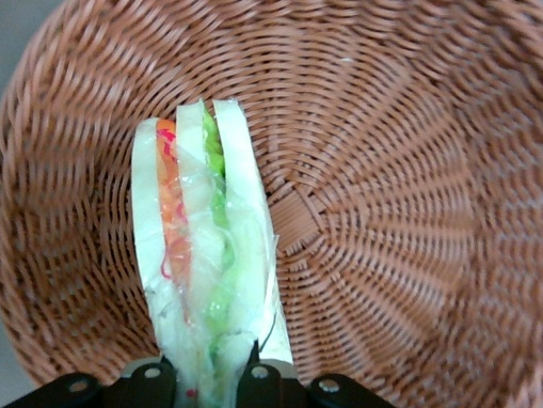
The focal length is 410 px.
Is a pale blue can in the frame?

no

Is the spot at (x=5, y=343) located more distant from the camera compared to the sandwich?

yes

